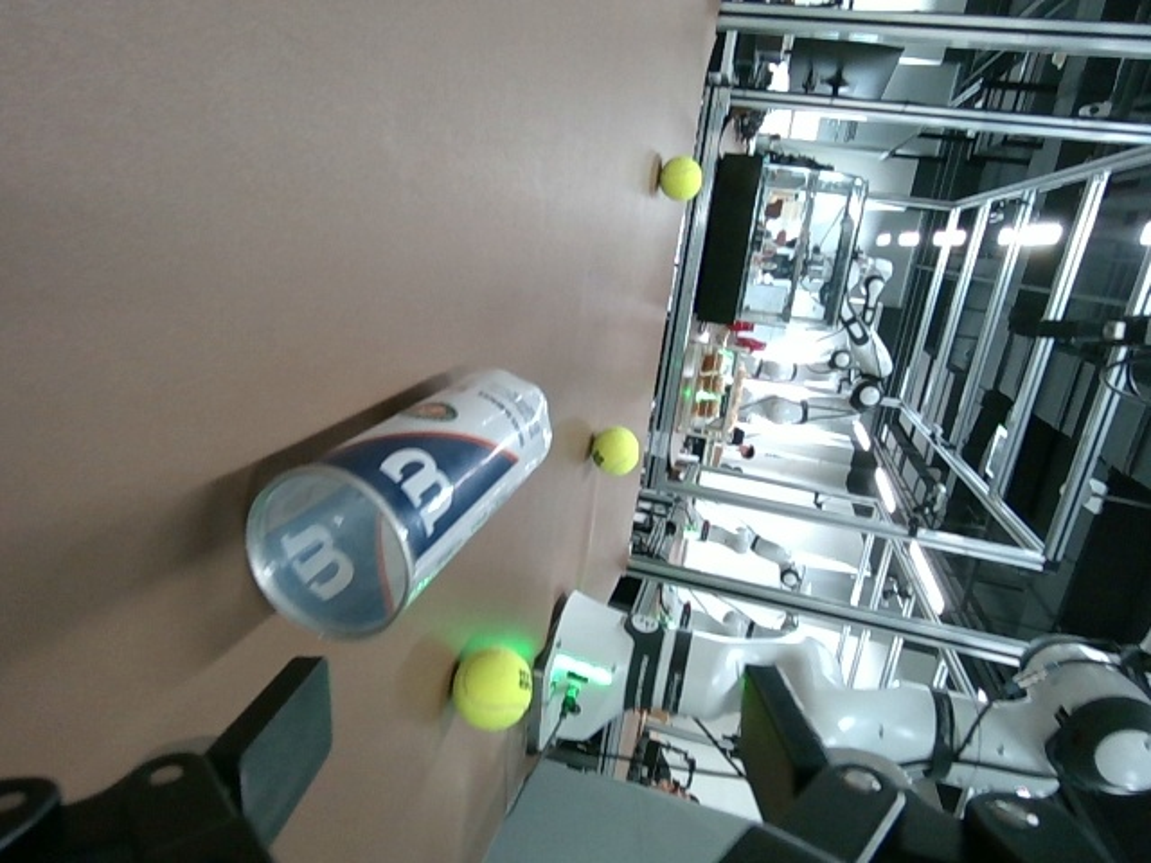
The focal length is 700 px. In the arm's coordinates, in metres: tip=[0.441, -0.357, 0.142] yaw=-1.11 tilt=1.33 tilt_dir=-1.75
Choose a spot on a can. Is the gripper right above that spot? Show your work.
Can: at (353, 531)
Spot straight below the gripper: (36, 567)
Error right in the image ≈ 0.078 m
Error up in the image ≈ -0.056 m (measured in the arm's xy plane; from this camera angle, the point appears above the landing spot)
Image right, in the arm's axes = (cos(yaw), sin(yaw)) = (cos(-1.11), sin(-1.11)) = (0.445, -0.896)
Image up, in the arm's axes = (-sin(yaw), cos(yaw)) = (0.896, 0.445)
Move = error right × image right + error up × image up = 0.078 × (0.445, -0.896) + (-0.056) × (0.896, 0.445) = (-0.015, -0.095) m
New position = tip + move = (0.441, -0.357) + (-0.015, -0.095) = (0.426, -0.452) m
Distance to move = √((-0.015)² + (-0.095)²) = 0.096 m
Lined up (within 0.02 m)? 0.096 ≥ 0.02, so no
